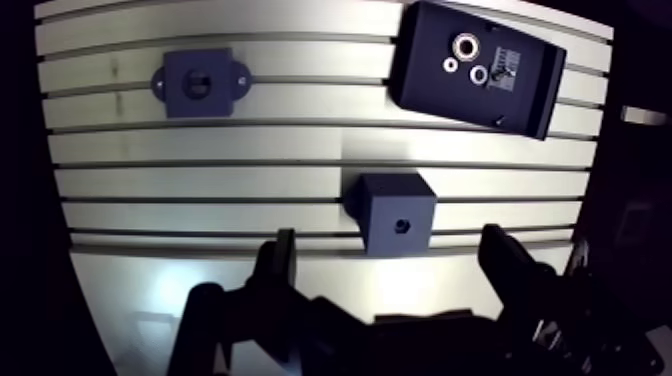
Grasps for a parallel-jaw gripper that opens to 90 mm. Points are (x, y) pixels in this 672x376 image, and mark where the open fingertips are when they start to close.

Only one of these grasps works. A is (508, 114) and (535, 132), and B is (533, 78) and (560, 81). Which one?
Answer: B

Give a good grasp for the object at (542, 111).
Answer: [[523, 102], [563, 78]]

